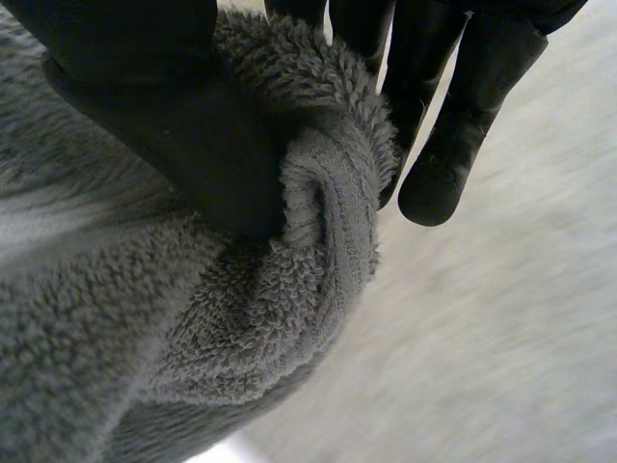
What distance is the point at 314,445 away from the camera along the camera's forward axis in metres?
0.567

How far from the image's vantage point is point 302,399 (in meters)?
0.585

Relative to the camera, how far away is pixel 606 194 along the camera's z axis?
0.540 m

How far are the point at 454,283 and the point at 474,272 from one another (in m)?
0.033

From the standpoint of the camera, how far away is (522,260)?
1.809 feet

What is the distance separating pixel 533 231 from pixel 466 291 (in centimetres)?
13.2

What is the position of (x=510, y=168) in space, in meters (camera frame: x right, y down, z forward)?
(0.317, -0.093, 0.583)

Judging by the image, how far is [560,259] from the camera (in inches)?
21.19

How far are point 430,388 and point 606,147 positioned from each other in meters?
0.438

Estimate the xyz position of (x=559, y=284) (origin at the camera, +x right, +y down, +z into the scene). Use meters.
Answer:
(0.360, 0.079, 0.532)

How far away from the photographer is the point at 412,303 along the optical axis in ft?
1.896

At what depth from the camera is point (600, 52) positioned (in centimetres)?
58.2

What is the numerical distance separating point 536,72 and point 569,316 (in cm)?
38.1

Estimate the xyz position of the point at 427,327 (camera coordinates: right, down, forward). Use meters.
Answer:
(0.182, 0.148, 0.565)

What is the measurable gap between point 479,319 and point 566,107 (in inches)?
13.90

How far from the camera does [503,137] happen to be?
1.950ft

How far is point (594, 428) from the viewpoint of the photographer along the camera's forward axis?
48.7 cm

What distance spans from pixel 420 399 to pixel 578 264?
0.295 metres
